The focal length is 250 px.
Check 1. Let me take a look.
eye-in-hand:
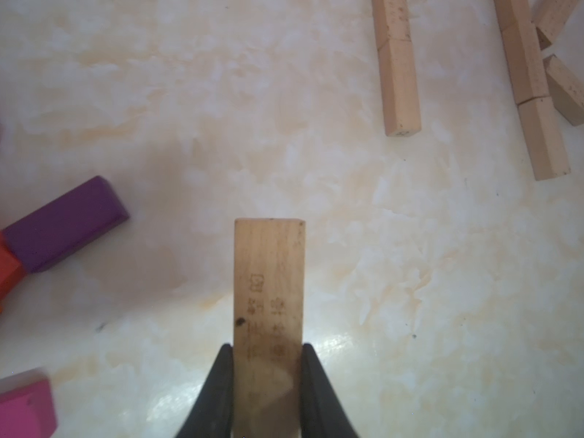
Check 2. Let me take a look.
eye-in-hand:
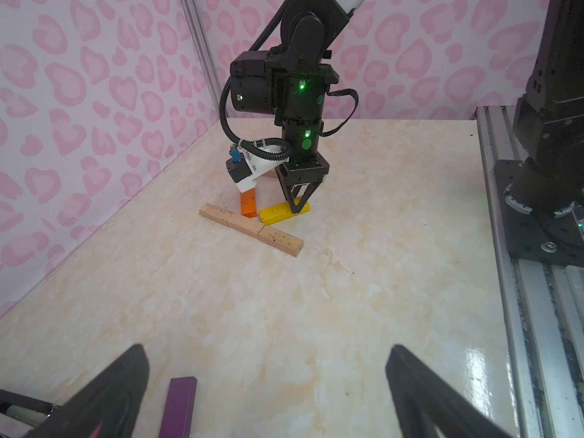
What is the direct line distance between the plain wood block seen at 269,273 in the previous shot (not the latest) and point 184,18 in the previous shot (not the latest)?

20.2 centimeters.

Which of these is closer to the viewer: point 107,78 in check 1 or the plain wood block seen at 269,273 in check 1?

The plain wood block seen at 269,273 in check 1.

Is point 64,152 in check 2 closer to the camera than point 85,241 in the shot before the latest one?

No.

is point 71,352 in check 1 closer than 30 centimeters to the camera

Yes.

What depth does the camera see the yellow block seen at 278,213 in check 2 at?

44.6 centimeters.

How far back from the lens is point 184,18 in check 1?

18.0 centimeters.

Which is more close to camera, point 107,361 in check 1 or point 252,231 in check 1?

Point 252,231 in check 1.

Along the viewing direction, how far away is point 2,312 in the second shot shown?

40.6 centimeters.

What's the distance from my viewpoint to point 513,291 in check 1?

25.9 centimeters.

